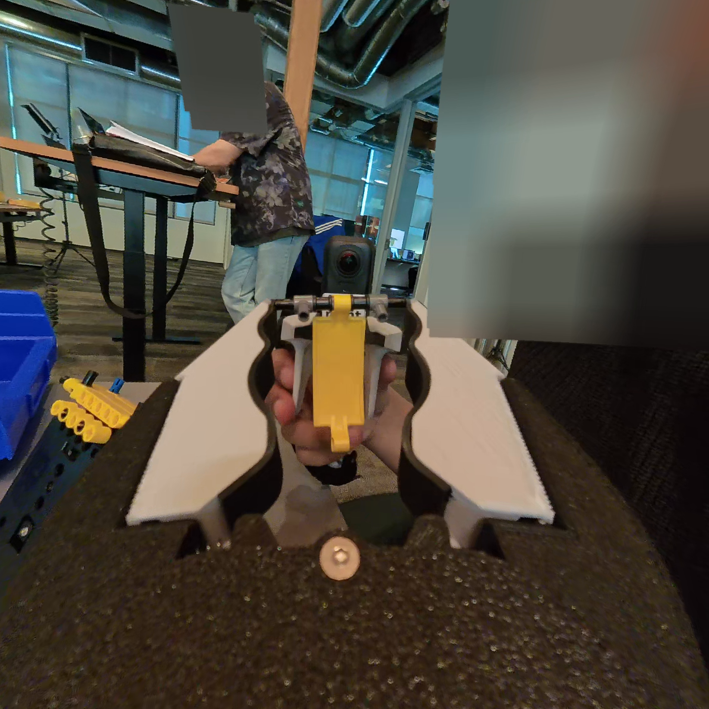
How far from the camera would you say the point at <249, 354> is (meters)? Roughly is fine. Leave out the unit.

0.1

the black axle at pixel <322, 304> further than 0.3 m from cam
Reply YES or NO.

NO

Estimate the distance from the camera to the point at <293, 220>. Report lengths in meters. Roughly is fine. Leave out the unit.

1.7

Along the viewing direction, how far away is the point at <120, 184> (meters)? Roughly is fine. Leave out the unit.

1.2

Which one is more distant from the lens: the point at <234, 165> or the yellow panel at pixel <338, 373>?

point at <234, 165>

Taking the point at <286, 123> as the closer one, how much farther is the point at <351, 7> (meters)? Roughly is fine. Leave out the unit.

0.7

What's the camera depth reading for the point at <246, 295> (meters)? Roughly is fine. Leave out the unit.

1.8

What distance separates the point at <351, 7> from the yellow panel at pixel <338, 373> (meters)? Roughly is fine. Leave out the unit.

3.2

